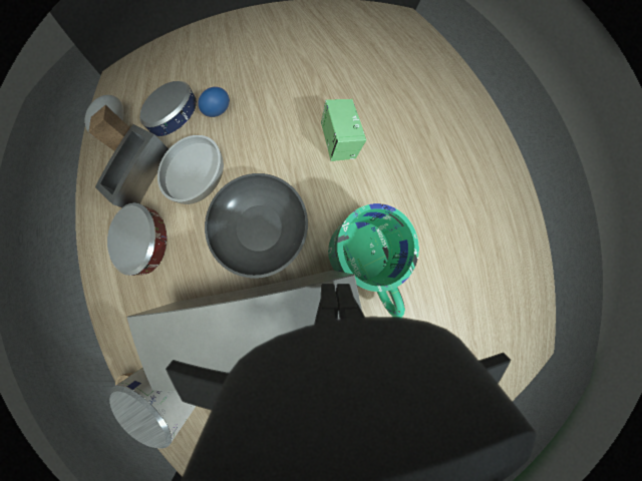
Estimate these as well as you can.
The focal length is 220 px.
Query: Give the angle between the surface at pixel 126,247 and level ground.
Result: 0 deg
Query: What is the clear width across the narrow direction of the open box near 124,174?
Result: 3.7 cm
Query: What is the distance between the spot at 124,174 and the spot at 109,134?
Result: 9.0 cm
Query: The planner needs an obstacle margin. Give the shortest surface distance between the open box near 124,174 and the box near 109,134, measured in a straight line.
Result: 2.8 cm
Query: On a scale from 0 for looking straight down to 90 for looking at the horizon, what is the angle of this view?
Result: 9 deg
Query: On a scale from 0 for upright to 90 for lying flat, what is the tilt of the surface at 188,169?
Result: 90 deg
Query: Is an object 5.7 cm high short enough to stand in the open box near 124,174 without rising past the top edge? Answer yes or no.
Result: no
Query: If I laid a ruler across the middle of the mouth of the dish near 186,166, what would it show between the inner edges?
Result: 8.2 cm
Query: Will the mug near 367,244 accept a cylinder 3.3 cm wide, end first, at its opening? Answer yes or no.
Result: yes
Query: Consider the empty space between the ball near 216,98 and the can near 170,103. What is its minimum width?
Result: 1.6 cm
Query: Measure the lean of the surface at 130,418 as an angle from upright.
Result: 90 deg
